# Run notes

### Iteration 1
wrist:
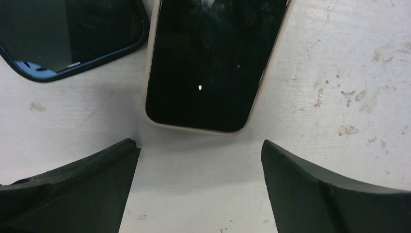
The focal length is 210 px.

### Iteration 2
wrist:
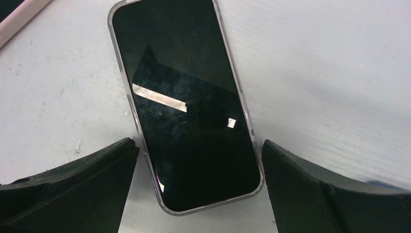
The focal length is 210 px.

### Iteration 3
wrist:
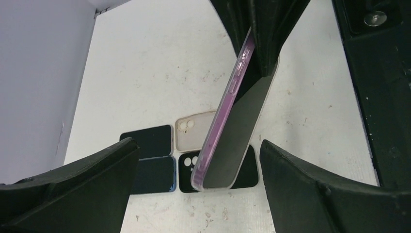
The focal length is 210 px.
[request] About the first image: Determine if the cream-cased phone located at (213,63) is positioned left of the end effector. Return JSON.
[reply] {"estimate": false}
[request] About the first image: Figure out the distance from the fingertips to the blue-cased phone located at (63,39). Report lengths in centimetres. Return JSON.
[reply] {"estimate_cm": 9.8}

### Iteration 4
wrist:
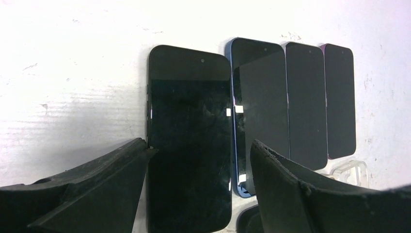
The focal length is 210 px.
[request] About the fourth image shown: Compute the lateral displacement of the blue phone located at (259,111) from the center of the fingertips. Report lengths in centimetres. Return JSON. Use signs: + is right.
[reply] {"right_cm": 5.7}
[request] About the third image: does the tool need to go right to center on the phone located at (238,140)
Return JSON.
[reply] {"estimate": true}
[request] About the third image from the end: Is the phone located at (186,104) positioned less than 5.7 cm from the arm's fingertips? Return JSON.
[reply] {"estimate": true}
